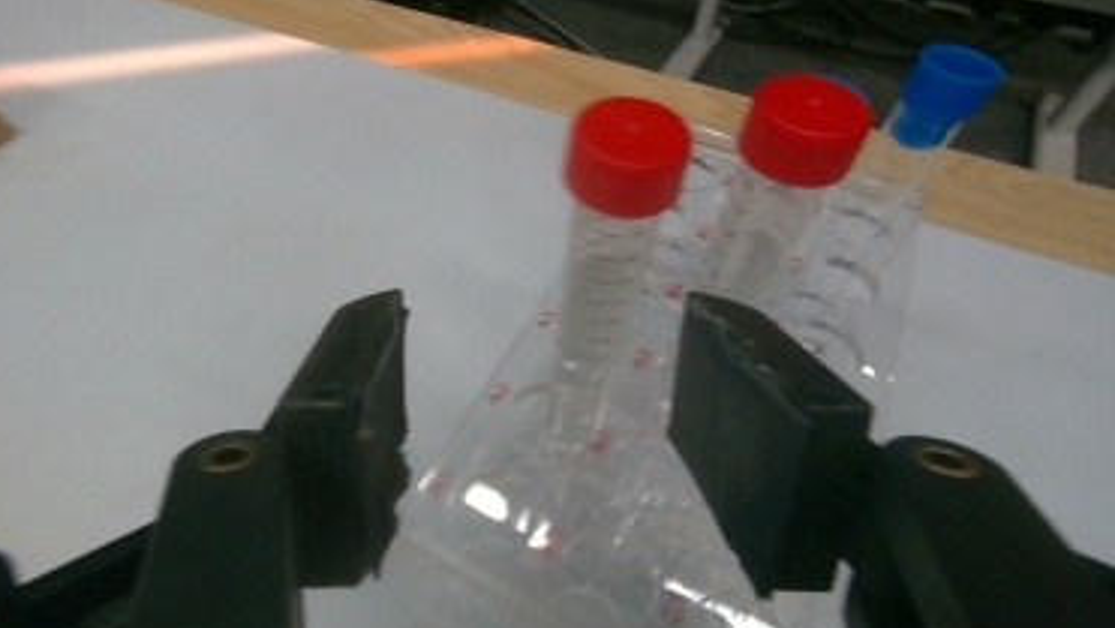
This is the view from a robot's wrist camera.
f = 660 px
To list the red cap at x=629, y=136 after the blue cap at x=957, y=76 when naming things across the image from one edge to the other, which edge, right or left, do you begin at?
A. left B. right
B
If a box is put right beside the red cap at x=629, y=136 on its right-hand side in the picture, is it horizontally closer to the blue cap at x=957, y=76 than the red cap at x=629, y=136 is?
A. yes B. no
A
